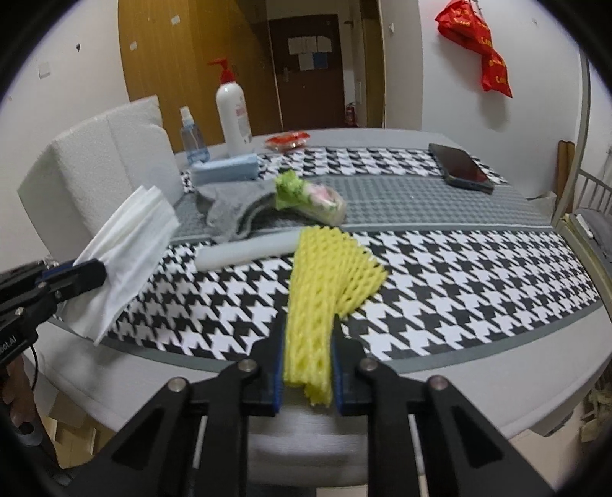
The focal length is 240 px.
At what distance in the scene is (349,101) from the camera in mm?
3087

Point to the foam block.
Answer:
(103, 168)

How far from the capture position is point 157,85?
96.1cm

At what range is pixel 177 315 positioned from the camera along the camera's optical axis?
0.509 feet

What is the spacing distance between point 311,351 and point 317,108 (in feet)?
13.101

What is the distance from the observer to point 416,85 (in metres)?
0.967

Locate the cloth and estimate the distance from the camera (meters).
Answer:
[459,283], 0.150 meters

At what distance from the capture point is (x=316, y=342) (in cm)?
9.5

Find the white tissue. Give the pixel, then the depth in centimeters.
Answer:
(122, 249), 11.1 centimeters

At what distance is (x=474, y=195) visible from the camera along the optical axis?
0.239m

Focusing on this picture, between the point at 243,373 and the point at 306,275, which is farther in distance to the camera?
the point at 306,275

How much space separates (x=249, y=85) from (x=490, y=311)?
8.509 feet

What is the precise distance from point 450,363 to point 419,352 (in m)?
0.021

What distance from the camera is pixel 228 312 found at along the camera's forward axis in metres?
0.155

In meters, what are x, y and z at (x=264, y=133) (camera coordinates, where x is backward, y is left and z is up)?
(-2.487, 0.505, 1.517)

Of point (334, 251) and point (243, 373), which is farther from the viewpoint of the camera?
point (334, 251)

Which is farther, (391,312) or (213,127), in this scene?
(213,127)

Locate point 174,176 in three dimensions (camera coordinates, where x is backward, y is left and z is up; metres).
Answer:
(-0.279, 0.187, 0.118)

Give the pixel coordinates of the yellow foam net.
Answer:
(318, 291)

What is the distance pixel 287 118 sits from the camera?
3356 mm

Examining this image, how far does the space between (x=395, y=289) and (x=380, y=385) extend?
97mm
